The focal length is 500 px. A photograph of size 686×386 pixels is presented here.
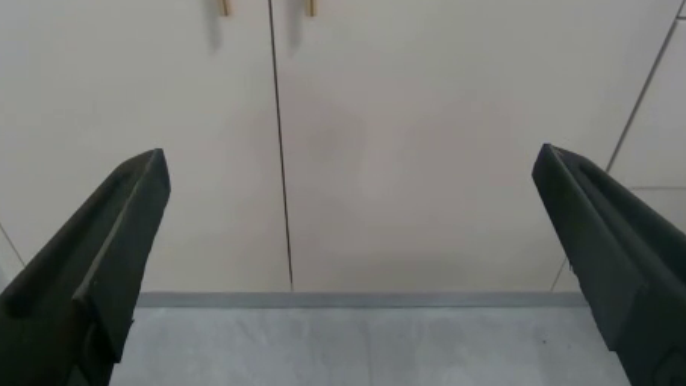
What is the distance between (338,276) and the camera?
2.403 feet

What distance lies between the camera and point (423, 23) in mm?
489

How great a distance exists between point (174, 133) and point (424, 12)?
0.30 meters

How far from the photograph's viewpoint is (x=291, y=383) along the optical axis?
2.477 feet

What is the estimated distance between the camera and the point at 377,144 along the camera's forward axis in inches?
22.87

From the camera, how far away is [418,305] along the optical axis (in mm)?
862

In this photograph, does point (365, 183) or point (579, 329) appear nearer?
point (365, 183)

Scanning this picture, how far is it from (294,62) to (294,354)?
1.592ft

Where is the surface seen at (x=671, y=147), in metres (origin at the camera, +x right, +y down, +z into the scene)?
(0.396, -0.055, 0.616)

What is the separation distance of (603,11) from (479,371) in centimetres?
53.9

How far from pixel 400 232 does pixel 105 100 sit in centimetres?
40.0

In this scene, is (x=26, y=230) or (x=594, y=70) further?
(x=26, y=230)

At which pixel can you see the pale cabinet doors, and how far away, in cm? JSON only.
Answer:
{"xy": [441, 105], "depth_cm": 55.2}

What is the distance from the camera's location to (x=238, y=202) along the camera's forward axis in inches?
24.69

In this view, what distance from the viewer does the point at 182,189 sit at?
61.0 cm

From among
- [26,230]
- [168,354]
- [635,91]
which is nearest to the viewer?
[635,91]

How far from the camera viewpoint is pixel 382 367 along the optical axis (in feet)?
2.56

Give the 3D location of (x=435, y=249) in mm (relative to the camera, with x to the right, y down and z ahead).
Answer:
(127, 78, 705)
